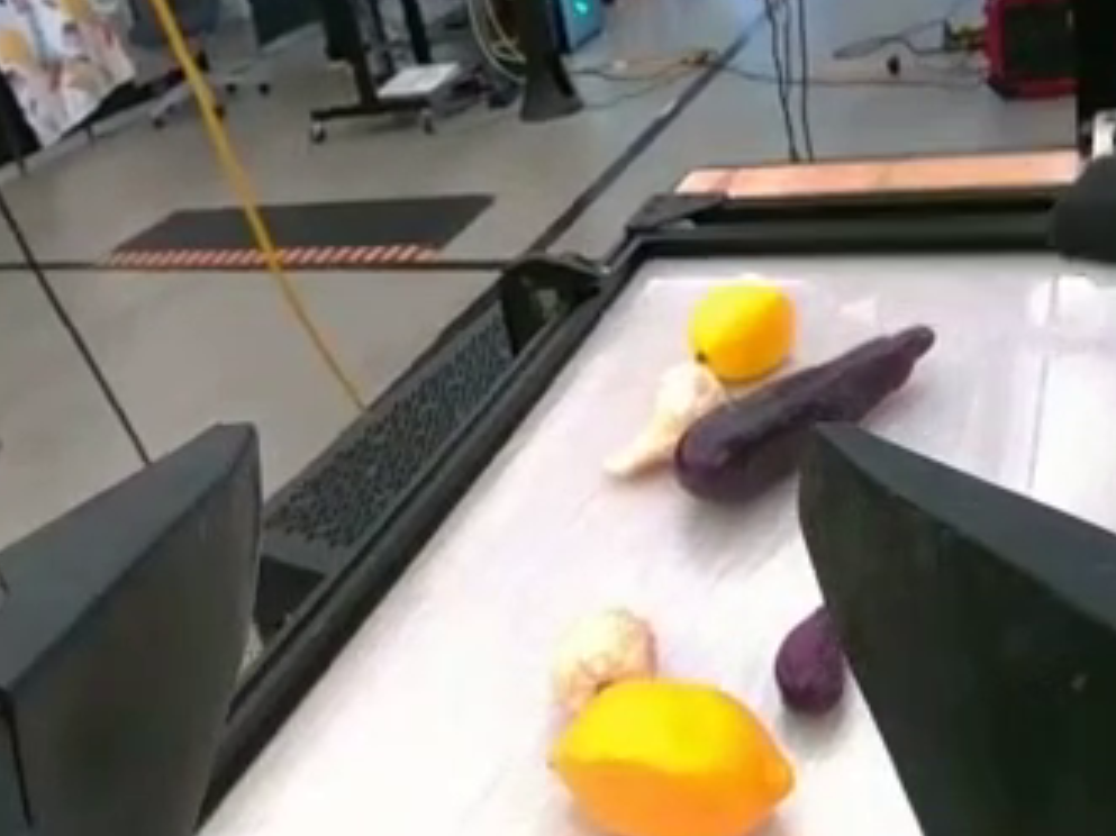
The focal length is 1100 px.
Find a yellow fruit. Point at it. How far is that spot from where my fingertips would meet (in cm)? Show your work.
Where the fingertips would meet: at (548, 489), depth ~ 11.0 cm
Yellow fruit: at (676, 770), depth ~ 34.2 cm
Forward = object depth - fingertip depth = 34.2 - 11.0 = 23.2 cm
Right of the fingertips ~ 6.2 cm
Down from the fingertips ~ 12.9 cm
Total distance = sqrt(forward**2 + right**2 + down**2) = sqrt(23.2**2 + 6.2**2 + 12.9**2) = 27.3 cm
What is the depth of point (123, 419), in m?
2.599
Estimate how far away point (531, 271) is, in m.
0.758
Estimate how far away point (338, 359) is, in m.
2.820
